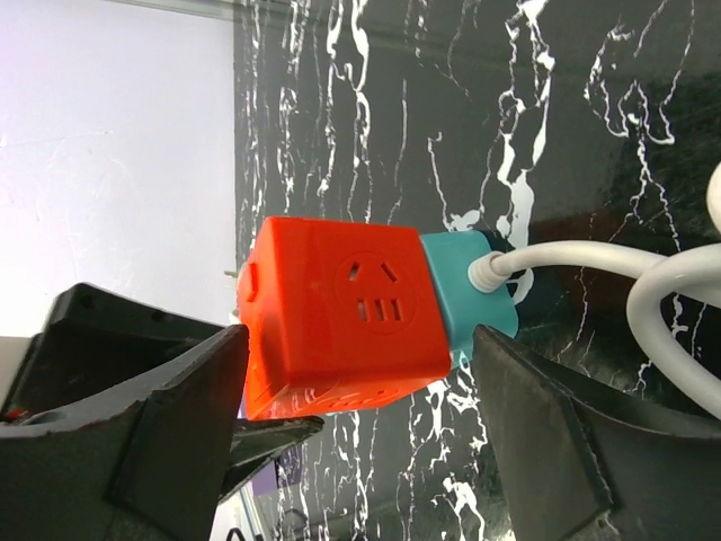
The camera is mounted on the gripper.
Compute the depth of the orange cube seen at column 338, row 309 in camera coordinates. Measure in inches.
5.6
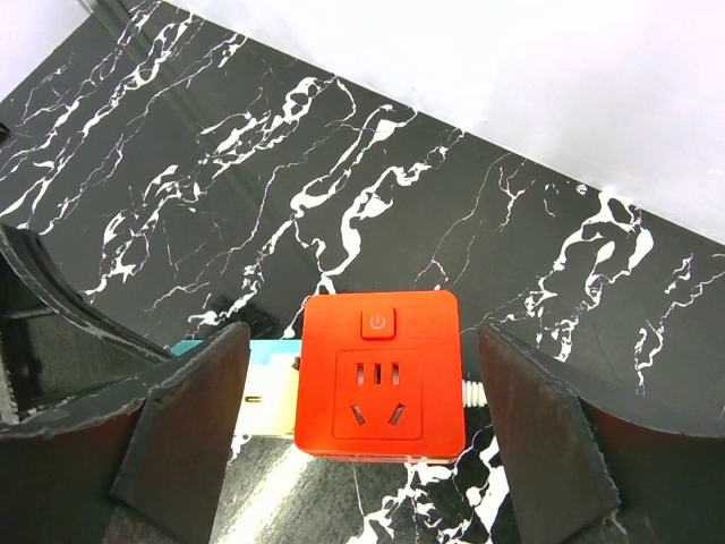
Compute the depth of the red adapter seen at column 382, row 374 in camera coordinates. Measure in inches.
5.9
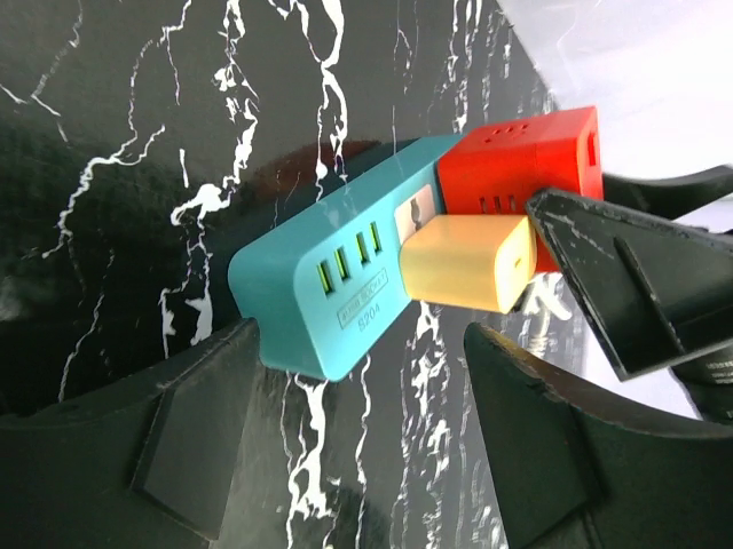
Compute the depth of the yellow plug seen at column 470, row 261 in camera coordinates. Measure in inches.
6.6
